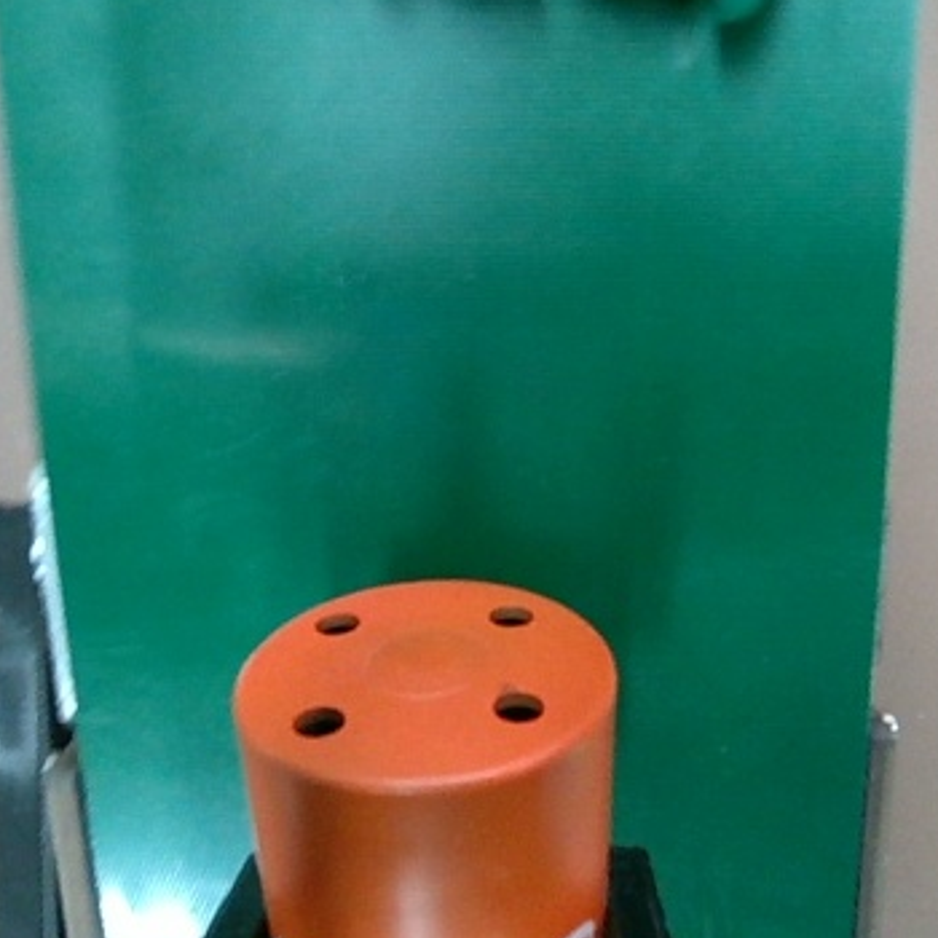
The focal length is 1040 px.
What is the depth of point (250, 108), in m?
0.16
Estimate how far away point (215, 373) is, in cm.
17.3
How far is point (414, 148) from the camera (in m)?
0.17
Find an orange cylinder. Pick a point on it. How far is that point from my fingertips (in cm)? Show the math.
Where the fingertips would meet: pixel (449, 905), depth ~ 16.4 cm
Orange cylinder: pixel (427, 722), depth ~ 11.6 cm
Ahead = object depth - fingertip depth = 11.6 - 16.4 = -4.8 cm
Right of the fingertips ~ 0.1 cm
Down from the fingertips ~ -3.9 cm
Straight-line distance = sqrt(ahead**2 + right**2 + down**2) = sqrt((-4.8)**2 + 0.1**2 + (-3.9)**2) = 6.2 cm
